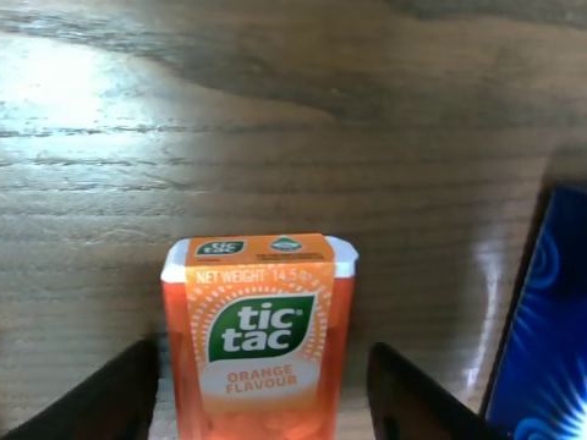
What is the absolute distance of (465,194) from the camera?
9.7 cm

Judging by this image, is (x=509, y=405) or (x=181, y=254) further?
(x=509, y=405)

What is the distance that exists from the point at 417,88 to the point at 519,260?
0.053m

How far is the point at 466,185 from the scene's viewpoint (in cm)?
9.6

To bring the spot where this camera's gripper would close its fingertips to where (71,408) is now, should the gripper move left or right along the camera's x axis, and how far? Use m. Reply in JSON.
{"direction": "left", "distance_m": 0.028}

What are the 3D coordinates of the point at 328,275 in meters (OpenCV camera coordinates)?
(0.006, 0.010, 0.075)

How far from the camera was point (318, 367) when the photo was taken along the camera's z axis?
81 millimetres

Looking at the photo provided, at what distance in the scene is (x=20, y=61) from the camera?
70mm

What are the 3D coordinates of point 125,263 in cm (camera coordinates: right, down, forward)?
(-3.8, 1.0, 8.6)

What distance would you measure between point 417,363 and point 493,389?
0.070 ft

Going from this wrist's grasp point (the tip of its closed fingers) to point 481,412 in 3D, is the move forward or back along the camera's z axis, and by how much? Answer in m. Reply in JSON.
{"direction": "forward", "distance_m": 0.023}

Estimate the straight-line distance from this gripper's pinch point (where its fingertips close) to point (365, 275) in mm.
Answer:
35

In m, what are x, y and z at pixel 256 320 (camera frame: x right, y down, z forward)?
(-0.007, 0.019, 0.074)

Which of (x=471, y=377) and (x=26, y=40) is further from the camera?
(x=471, y=377)

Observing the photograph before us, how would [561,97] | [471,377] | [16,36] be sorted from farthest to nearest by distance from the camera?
[471,377] > [561,97] > [16,36]

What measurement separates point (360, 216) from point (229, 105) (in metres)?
0.039

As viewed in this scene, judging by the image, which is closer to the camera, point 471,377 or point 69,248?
point 69,248

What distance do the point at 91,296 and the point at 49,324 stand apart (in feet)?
0.040

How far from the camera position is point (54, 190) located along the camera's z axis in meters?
0.078

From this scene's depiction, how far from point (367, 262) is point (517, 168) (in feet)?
0.135

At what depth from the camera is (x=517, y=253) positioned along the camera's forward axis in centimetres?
10.5

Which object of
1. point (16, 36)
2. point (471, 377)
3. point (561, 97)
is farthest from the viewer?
point (471, 377)

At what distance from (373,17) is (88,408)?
90 mm

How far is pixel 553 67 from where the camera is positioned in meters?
0.092

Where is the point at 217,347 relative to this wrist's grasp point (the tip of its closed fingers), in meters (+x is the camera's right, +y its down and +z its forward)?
(-0.005, -0.012, -0.021)

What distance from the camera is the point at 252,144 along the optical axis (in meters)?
0.083

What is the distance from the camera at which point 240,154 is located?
8.3 cm
